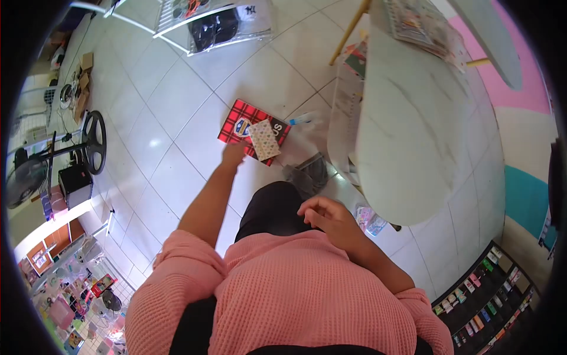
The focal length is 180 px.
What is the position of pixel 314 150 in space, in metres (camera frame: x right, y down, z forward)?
(0.116, -0.131, 0.701)

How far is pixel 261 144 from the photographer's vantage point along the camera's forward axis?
663mm

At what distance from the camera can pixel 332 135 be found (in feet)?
1.872

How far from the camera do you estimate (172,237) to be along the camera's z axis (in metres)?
0.301

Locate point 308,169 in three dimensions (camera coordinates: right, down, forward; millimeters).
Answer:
(94, -58, 727)

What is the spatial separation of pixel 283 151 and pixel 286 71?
1.078 ft

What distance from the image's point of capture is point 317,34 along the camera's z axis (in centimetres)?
57.5

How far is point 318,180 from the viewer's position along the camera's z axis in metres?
0.740

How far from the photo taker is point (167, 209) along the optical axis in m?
0.823

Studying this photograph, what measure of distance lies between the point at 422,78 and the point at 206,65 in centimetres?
77.2

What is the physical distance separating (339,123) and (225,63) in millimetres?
520

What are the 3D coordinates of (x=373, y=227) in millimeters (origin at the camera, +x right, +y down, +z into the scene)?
(415, 207, 765)

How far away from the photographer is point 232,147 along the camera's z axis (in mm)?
500

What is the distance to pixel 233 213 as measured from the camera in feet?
2.610

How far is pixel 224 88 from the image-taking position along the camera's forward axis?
0.644 meters
